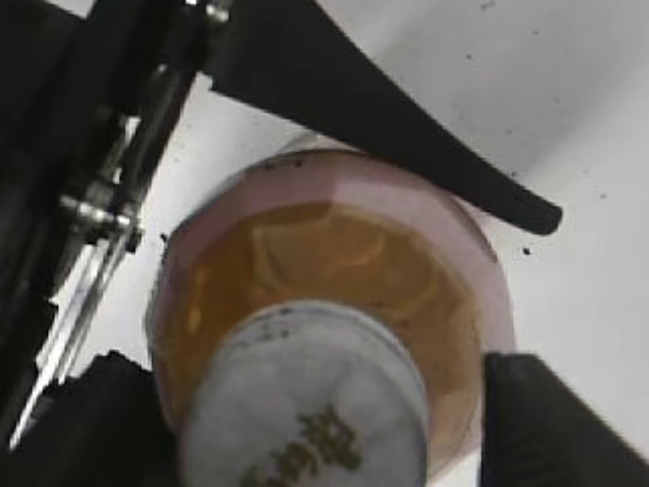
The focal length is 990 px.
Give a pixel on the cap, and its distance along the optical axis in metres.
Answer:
[304, 465], 0.108 metres

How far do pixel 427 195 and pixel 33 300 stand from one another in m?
0.068

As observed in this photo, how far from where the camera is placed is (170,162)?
32.8cm

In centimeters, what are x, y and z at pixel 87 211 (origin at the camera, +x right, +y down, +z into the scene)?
(-3.6, -0.5, 15.1)

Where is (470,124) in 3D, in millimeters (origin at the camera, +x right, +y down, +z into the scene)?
(47, -38, 316)

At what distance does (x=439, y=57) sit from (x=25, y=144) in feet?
0.632

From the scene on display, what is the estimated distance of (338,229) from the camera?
0.149 meters

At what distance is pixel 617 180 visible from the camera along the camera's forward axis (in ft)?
1.035

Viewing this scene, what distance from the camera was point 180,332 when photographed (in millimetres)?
150

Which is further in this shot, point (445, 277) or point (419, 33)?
point (419, 33)

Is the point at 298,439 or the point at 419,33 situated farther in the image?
the point at 419,33

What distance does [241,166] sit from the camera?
325 mm

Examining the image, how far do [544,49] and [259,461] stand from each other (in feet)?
0.762

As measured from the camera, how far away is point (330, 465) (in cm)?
10.9

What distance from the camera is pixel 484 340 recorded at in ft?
0.510

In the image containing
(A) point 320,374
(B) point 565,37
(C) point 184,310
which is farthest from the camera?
(B) point 565,37

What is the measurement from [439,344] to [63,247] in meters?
0.065

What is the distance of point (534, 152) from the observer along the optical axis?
1.037 ft
